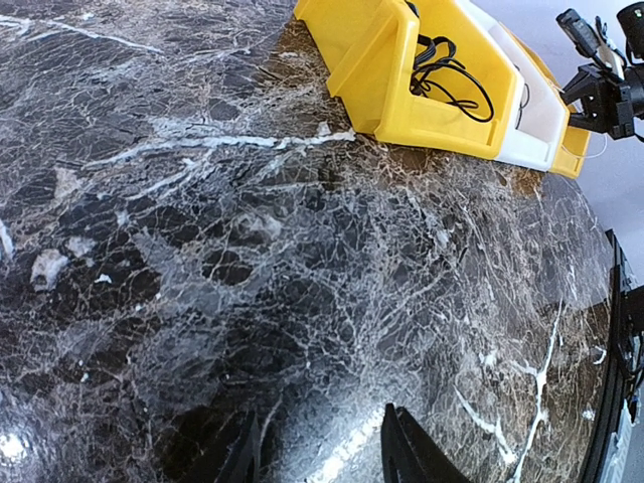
(1) Distance of the spot at (114,364) from the lens? Measure in m. Leave out the unit.
Solution: 0.098
(2) Does the spot at (291,214) or the spot at (557,318) sit farther from the camera?
Solution: spot at (557,318)
(3) If I'm looking through this camera, how far away is the spot at (105,376)? Measure in m. Leave out the unit.
Solution: 0.094
(4) Please verify whether the lens is less than 0.2 m from the spot at (572,282). Return a boolean.
Solution: False
(5) Compute the depth of the spot at (320,26) in camera coordinates. Measure in m. Leave out the unit.
Solution: 0.218
